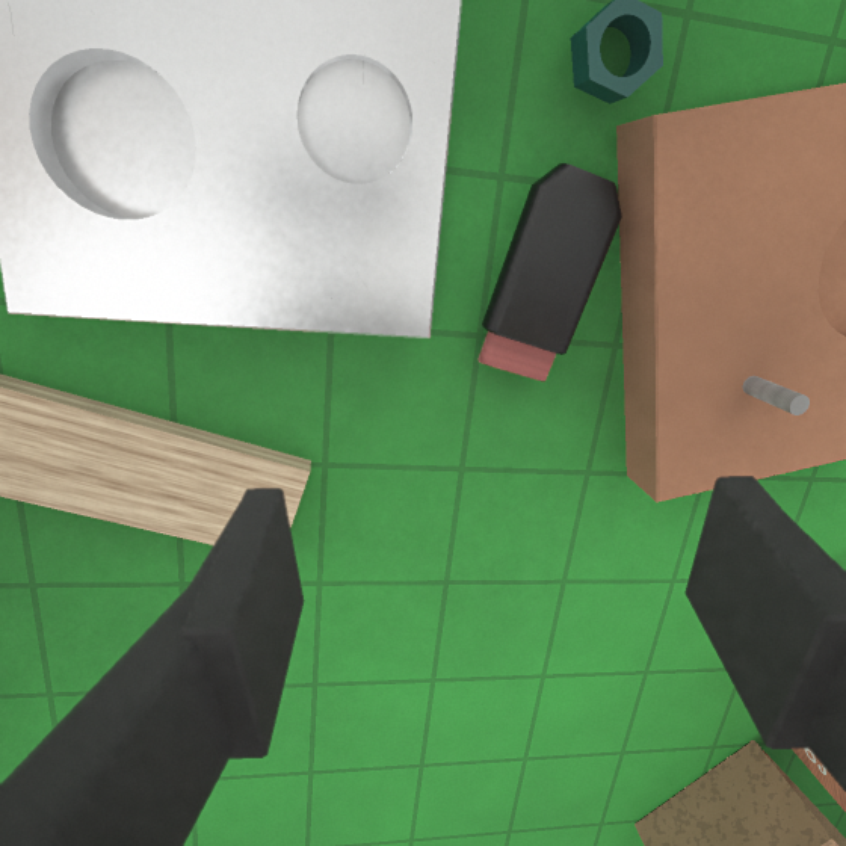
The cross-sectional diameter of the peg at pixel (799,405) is 0.2 inches.
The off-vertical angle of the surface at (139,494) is 90°.
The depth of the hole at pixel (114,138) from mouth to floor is 0.3 inches.
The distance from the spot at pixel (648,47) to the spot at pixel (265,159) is 3.2 inches.
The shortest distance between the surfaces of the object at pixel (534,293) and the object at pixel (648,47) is 0.6 inches.
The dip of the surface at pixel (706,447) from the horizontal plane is 0°.
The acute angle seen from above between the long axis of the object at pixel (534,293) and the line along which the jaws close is 70°.
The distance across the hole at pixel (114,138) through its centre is 1.1 inches.
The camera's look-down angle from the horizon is 68°.
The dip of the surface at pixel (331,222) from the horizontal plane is 0°.
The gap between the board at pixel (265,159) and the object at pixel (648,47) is 1.0 inches.
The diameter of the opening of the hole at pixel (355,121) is 0.9 inches.
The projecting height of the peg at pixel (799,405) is 0.6 inches.
